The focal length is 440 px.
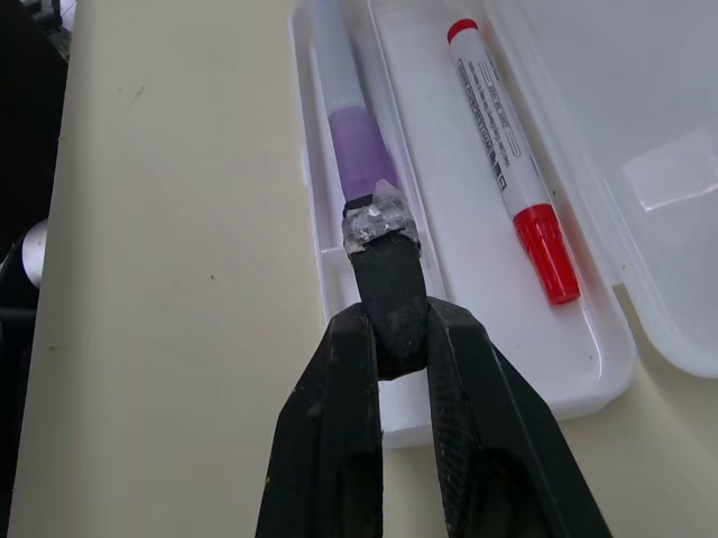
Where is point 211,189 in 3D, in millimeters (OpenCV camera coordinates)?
(-65, -36, 202)

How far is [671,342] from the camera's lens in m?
0.120

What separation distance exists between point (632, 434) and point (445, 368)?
0.322 feet

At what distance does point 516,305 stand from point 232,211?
124mm

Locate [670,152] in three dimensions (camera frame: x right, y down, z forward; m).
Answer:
(0.113, -0.041, 0.156)

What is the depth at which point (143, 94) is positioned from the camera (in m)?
0.240

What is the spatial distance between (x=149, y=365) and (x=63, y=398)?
37mm

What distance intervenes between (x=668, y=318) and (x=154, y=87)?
0.258 metres

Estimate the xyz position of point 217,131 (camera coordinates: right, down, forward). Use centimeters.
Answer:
(-6.7, -6.7, 21.7)

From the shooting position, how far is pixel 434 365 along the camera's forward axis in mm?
85

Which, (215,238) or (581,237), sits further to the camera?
(215,238)

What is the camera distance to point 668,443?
13.3 cm

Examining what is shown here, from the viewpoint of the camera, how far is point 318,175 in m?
0.190

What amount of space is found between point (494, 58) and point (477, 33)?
0.61 inches

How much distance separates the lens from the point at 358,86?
200 millimetres

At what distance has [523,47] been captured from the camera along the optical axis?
179 millimetres

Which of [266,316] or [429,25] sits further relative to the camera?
[429,25]

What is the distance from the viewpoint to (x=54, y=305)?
191mm

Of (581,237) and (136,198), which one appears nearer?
(581,237)

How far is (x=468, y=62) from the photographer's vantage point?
0.182 metres

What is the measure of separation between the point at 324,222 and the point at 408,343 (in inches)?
3.93
